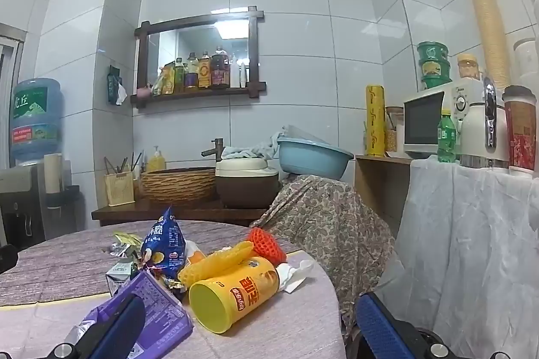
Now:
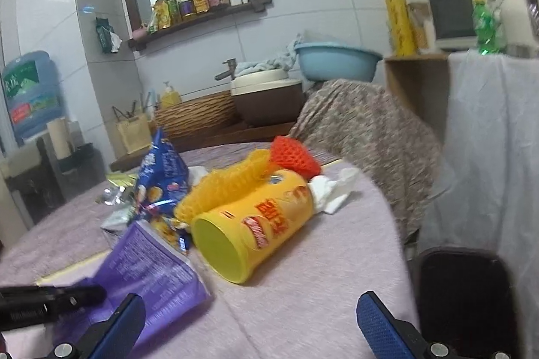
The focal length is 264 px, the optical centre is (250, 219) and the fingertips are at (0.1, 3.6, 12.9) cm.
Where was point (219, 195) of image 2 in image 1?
[214, 269]
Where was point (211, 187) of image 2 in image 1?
[210, 263]
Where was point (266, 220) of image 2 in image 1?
[245, 292]
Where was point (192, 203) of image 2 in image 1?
[194, 272]
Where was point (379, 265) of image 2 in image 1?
[322, 330]
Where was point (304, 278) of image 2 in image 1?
[267, 335]
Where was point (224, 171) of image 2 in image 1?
[222, 253]
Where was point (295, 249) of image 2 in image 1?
[261, 315]
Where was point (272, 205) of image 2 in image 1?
[250, 282]
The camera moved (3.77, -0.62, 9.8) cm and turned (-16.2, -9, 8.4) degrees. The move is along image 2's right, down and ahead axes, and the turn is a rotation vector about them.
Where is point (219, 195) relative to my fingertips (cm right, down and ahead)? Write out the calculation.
Same point in image 1: (214, 269)
Lens distortion: small
Without the rotation = (214, 269) rotated by (16.2, 9, -8.4) degrees = (258, 195)
Disparity in x = 258 - 219 = 39 px
Pixels from centre = 258 - 250 = 8 px
Depth = (focal length × move right - pixels from centre × move ahead) / disparity = (264 × 3.77 - 8 × 9.8) / 39 = (995.28 - 78.4) / 39 = 916.88 / 39 = 23.5 cm
Right of the camera = (x - centre x) × depth / focal length = (219 - 250) × 23.5 / 264 = -2.8 cm
Down from the camera = (y - centre y) × depth / focal length = (195 - 219) × 23.5 / 264 = -2.1 cm
From the fingertips = (right, down, depth) - fingertips = (-2.8, -2.1, 23.5) - (0.1, 3.6, 12.9) = (-2.9, -5.7, 10.6) cm
Would the fingertips close on that exact spot? no
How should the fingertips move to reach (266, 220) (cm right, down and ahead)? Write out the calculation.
Same point in image 1: (245, 292)
Lens distortion: small
Without the rotation = (245, 292) rotated by (16.2, 9, -8.4) degrees = (291, 213)
Disparity in x = 291 - 266 = 25 px
Pixels from centre = 291 - 250 = 41 px
Depth = (focal length × move right - pixels from centre × move ahead) / disparity = (264 × 3.77 - 41 × 9.8) / 25 = (995.28 - 401.8) / 25 = 593.48 / 25 = 23.7 cm
Right of the camera = (x - centre x) × depth / focal length = (266 - 250) × 23.7 / 264 = 1.4 cm
Down from the camera = (y - centre y) × depth / focal length = (220 - 219) × 23.7 / 264 = 0.1 cm
From the fingertips = (right, down, depth) - fingertips = (1.4, 0.1, 23.7) - (0.1, 3.6, 12.9) = (1.3, -3.5, 10.8) cm
Would the fingertips close on that exact spot? no
